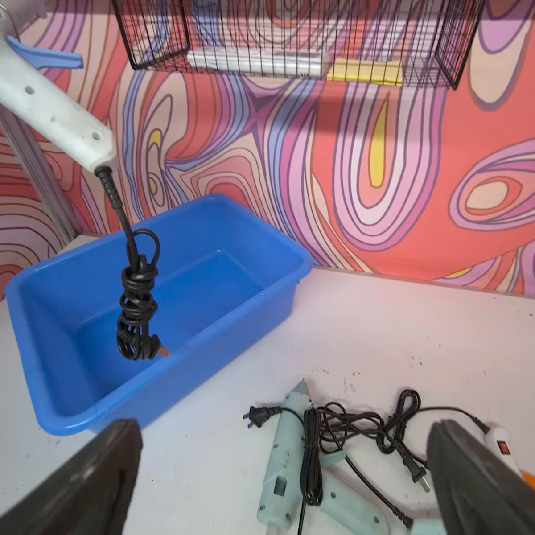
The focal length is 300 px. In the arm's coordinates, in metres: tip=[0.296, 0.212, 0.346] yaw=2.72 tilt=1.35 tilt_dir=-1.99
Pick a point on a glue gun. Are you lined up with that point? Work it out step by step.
Glue gun: pixel (344, 506)
Spot straight below the gripper: below the image
Gap right in the image ≈ 0.061 m
Gap up in the image ≈ 0.065 m
Image right, in the arm's axes = (cos(yaw), sin(yaw)) = (cos(2.72), sin(2.72)) = (-0.912, 0.409)
Image up, in the arm's axes = (-sin(yaw), cos(yaw)) = (-0.409, -0.912)
Move = gap right × image right + gap up × image up = 0.061 × (-0.912, 0.409) + 0.065 × (-0.409, -0.912) = (-0.082, -0.034) m
New position = tip + move = (0.296, 0.212) + (-0.082, -0.034) = (0.214, 0.178) m
Length of the move = √((-0.082)² + (-0.034)²) = 0.089 m
Lined up (within 0.02 m)? 0.089 ≥ 0.02, so no
